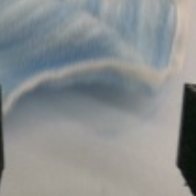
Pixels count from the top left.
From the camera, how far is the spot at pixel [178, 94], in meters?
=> It's roughly 0.206 meters from the lens.
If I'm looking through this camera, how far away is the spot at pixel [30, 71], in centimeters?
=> I'd say 18.2 centimeters.
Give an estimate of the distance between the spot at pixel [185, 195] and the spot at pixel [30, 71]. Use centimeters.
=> Looks like 8.5 centimeters.
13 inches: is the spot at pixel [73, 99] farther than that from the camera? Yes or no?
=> No
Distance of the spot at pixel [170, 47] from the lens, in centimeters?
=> The camera is 22.4 centimeters from the spot at pixel [170, 47].
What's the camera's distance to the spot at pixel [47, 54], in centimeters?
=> Maybe 18.0 centimeters.
